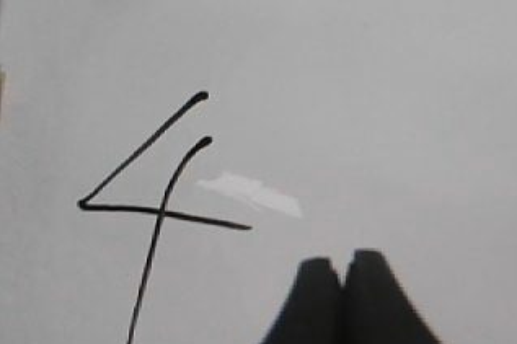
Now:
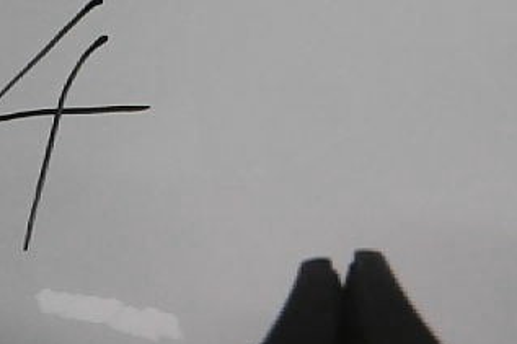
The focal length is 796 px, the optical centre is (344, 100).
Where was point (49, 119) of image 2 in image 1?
[152, 219]
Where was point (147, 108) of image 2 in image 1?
[249, 229]
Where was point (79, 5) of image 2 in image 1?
[184, 97]
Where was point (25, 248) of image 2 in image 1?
out of view
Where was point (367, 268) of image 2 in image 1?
on the gripper
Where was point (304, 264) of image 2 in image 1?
on the gripper
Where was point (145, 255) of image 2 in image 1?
out of view
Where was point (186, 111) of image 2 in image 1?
[288, 240]
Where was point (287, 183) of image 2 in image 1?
out of view
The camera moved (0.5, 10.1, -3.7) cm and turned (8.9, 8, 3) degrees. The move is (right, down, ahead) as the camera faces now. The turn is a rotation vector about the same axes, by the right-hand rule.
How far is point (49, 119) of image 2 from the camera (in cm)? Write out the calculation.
Match in image 1: (152, 219)
Lens distortion: small
Without the rotation = (152, 219) rotated by (-8.9, -8, -3) degrees = (30, 372)
Disparity in y = 372 - 119 = 253 px
Pixels from centre = 372 - 100 = 272 px
Depth = (focal length * move down - pixels from centre * move ahead) / disparity = (796 * 10.1 - 272 * (-3.7)) / 253 = (8039.6 - (-1006.4)) / 253 = 9046 / 253 = 35.8 cm
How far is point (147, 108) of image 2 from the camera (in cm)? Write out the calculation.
Match in image 1: (249, 229)
Lens distortion: small
Without the rotation = (249, 229) rotated by (-8.9, -8, -3) degrees = (138, 374)
Disparity in y = 374 - 108 = 266 px
Pixels from centre = 374 - 100 = 274 px
Depth = (focal length * move down - pixels from centre * move ahead) / disparity = (796 * 10.1 - 274 * (-3.7)) / 266 = (8039.6 - (-1013.8)) / 266 = 9053.4 / 266 = 34.0 cm
